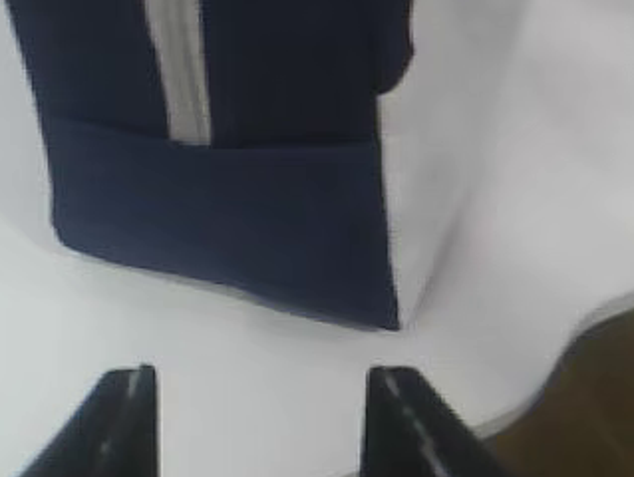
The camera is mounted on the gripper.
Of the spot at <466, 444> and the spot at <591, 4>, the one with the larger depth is the spot at <591, 4>.
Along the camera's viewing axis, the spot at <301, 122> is 0.27 m out.
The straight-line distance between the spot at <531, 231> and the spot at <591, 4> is 0.13 m.
